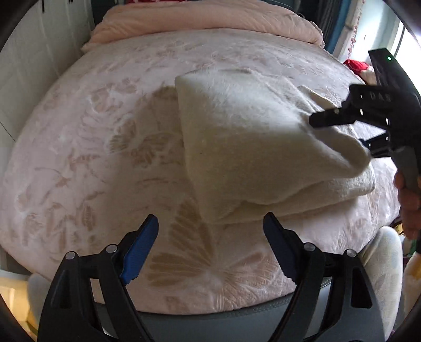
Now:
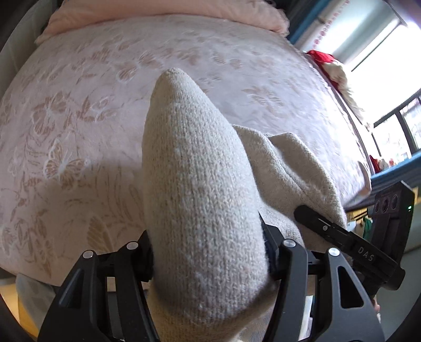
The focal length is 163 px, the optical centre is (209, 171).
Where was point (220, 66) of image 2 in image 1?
[288, 68]
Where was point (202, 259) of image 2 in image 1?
moved
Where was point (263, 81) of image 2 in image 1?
[326, 84]
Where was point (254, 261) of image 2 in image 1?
moved
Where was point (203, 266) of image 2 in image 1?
moved
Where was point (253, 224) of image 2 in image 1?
moved
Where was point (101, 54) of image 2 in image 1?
[167, 52]
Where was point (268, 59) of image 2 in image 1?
[320, 66]
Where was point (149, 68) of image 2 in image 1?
[225, 63]
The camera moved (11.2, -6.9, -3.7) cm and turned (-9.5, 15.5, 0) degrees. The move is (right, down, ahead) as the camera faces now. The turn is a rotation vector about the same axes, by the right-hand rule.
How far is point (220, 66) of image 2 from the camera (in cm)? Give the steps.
Match in image 1: (288, 68)
Lens distortion: too large to triangulate
Estimated depth ≈ 43.1 cm
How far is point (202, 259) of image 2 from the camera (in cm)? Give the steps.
Match in image 1: it moved, so can't triangulate
Estimated depth ≈ 6.2 cm
